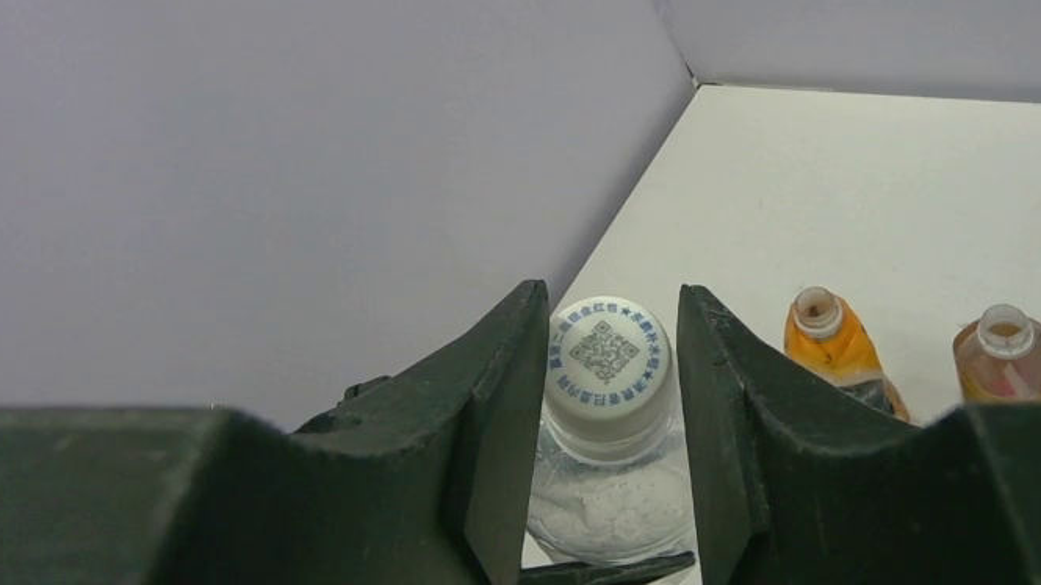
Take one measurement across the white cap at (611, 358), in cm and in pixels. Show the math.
Physical size: about 3.5 cm
Edge pixels: (611, 297), (611, 460)
Size in the image = 460 - 297 = 163 px
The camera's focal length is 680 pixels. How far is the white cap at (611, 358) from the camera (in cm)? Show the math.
Depth = focal length * physical size / size in the image = 680 * 3.5 / 163 = 14.6 cm
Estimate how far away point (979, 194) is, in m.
0.68
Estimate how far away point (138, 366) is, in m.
0.53
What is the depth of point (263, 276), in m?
0.59
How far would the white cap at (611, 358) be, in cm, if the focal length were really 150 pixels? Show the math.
Depth = focal length * physical size / size in the image = 150 * 3.5 / 163 = 3.2 cm
